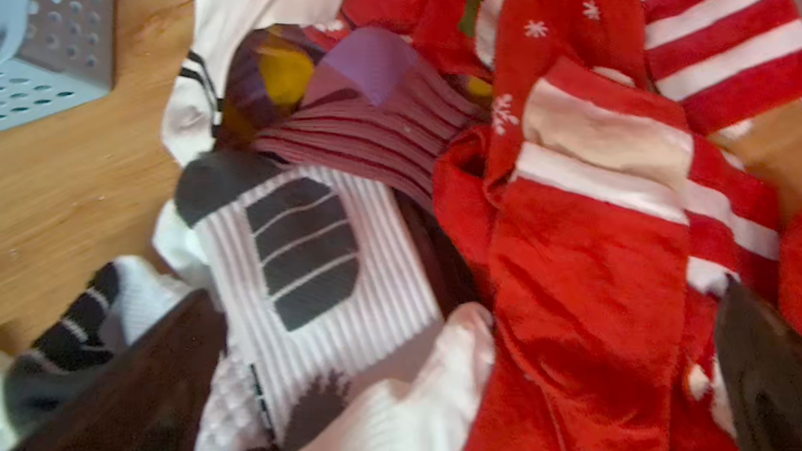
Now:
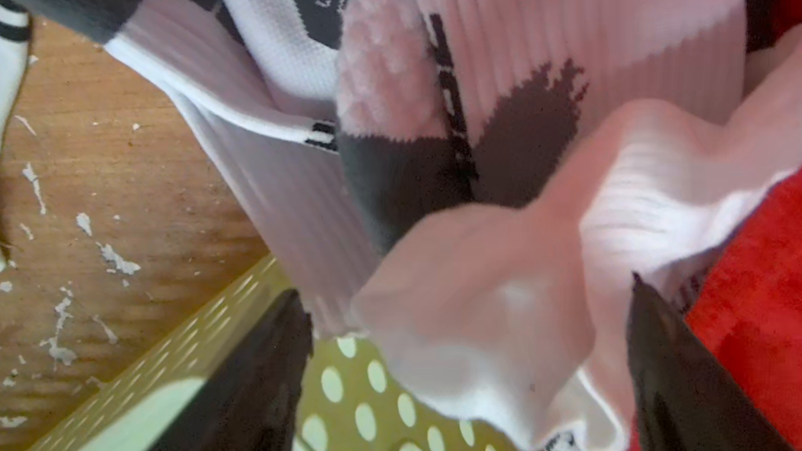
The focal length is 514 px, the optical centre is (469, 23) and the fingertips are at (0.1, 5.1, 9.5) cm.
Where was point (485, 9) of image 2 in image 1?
[277, 352]
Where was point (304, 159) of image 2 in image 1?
out of view
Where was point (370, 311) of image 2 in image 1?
out of view
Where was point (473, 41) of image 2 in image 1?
[272, 373]
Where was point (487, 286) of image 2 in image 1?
out of view
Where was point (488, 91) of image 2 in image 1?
[285, 403]
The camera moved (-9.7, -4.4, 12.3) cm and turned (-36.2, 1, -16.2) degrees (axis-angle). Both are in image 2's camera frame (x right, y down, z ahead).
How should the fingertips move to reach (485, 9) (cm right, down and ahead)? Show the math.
In image 1: (277, 352)
Lens distortion: small
Corrected for the turn = (277, 352) rotated by (36.2, -1, 16.2) degrees = (262, -61)
Parallax in x = 262 - 485 = -223 px
Pixels from centre = 262 - 469 = -207 px
Depth = (focal length * move right - pixels from centre * move ahead) / parallax = (514 * (-9.7) - (-207) * 12.3) / (-223) = (-4985.8 - (-2546.1)) / (-223) = -2439.7 / (-223) = 10.9 cm
Right of the camera = (x - centre x) * depth / focal length = (485 - 469) * 10.9 / 514 = 0.3 cm
Down from the camera = (y - centre y) * depth / focal length = (9 - 23) * 10.9 / 514 = -0.3 cm
Offset = (right, down, depth) - fingertips = (0.3, -0.3, 10.9) - (0.1, 5.1, 9.5) = (0.2, -5.4, 1.4) cm
If I closed now, would that point be between the fingertips? no
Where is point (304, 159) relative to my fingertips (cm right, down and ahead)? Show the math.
In image 1: out of view, so can't triangulate
Estimated depth: about 17.5 cm
Right of the camera: about -5.6 cm
Down from the camera: about 4.3 cm
Offset = (right, down, depth) - fingertips = (-5.6, 4.3, 17.5) - (0.1, 5.1, 9.5) = (-5.7, -0.8, 8.0) cm
If I closed now, would that point be between the fingertips? no
